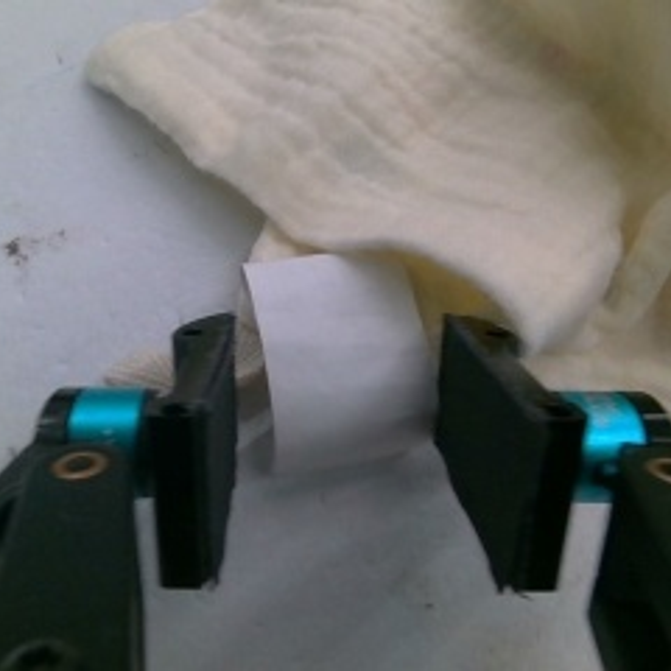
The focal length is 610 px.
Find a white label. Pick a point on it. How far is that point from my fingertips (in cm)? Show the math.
Where the fingertips would meet: at (331, 375), depth ≈ 11.4 cm
White label: at (336, 373), depth ≈ 9.2 cm
Ahead = object depth - fingertip depth = 9.2 - 11.4 = -2.2 cm
Right of the fingertips ≈ -0.1 cm
Down from the fingertips ≈ -0.2 cm
Total distance = sqrt(ahead^2 + right^2 + down^2) = sqrt((-2.2)^2 + (-0.1)^2 + (-0.2)^2) = 2.2 cm
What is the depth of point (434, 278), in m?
0.10
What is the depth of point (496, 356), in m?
0.08
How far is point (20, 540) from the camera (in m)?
0.06
